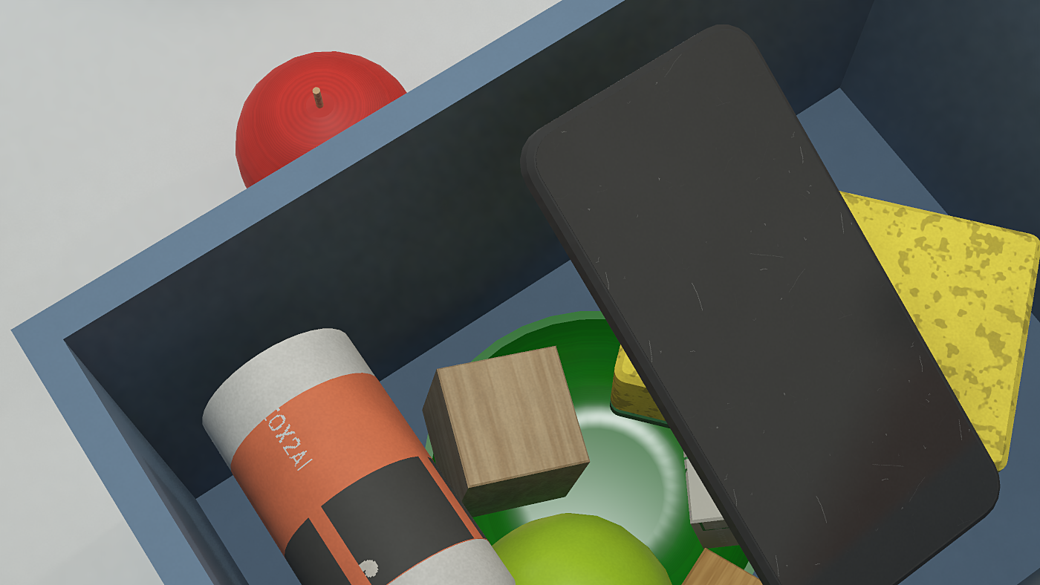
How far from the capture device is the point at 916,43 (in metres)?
0.529

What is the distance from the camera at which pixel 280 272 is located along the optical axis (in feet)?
1.403

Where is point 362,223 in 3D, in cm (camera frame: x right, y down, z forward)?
(-4.3, -1.9, 43.3)

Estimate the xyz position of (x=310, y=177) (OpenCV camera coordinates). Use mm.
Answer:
(-53, -29, 399)

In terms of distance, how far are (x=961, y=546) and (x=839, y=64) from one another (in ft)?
0.580

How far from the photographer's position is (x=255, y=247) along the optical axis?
406mm

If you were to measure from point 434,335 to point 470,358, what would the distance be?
0.017 meters

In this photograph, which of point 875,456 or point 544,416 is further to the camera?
point 544,416

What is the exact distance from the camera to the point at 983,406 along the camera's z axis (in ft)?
1.397

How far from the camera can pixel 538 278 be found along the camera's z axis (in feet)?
1.856

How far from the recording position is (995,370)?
1.408ft

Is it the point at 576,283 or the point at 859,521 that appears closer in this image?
the point at 859,521

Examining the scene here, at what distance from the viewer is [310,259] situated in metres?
0.433

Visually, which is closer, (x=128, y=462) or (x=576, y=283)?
(x=128, y=462)

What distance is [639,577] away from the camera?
409 millimetres

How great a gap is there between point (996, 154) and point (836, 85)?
0.084m

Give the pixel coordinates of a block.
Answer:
(505, 430)

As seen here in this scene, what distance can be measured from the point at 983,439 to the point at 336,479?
0.174m
